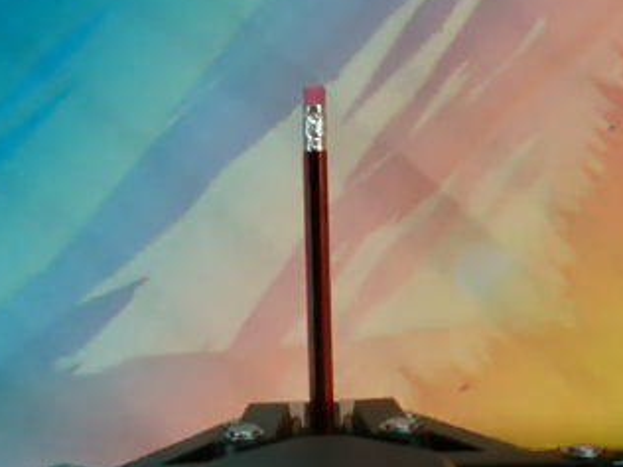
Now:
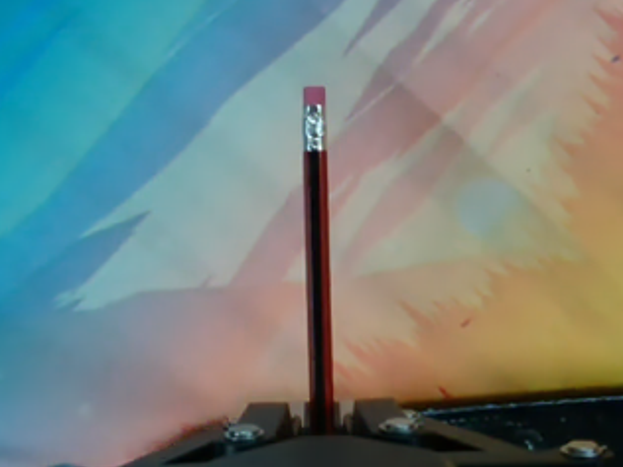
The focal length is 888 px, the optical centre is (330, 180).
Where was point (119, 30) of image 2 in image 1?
[118, 99]
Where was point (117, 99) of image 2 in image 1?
[116, 167]
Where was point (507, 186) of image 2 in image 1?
[504, 253]
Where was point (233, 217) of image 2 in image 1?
[232, 284]
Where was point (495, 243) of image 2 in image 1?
[493, 309]
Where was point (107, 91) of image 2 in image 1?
[107, 159]
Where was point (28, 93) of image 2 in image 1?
[29, 161]
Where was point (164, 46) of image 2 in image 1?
[163, 114]
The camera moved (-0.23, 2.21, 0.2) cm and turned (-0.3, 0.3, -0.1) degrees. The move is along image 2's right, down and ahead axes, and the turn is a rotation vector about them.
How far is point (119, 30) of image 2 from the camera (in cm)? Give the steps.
Match in image 1: (118, 99)
Lens distortion: small
With the camera's turn undone = (118, 99) rotated by (0.3, -0.3, 0.1) degrees = (113, 94)
Shift in y = 94 - 30 = 64 px
Pixels from centre = 94 - 180 = -86 px
Depth = (focal length * move down - pixels from centre * move ahead) / shift = (888 * 2.21 - (-86) * 0.2) / 64 = (1962.48 - (-17.2)) / 64 = 1979.68 / 64 = 30.9 cm
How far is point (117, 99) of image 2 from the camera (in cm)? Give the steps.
Match in image 1: (116, 167)
Lens distortion: small
With the camera's turn undone = (116, 167) rotated by (0.3, -0.3, 0.1) degrees = (111, 162)
Shift in y = 162 - 99 = 63 px
Pixels from centre = 162 - 180 = -18 px
Depth = (focal length * move down - pixels from centre * move ahead) / shift = (888 * 2.21 - (-18) * 0.2) / 63 = (1962.48 - (-3.6)) / 63 = 1966.08 / 63 = 31.2 cm
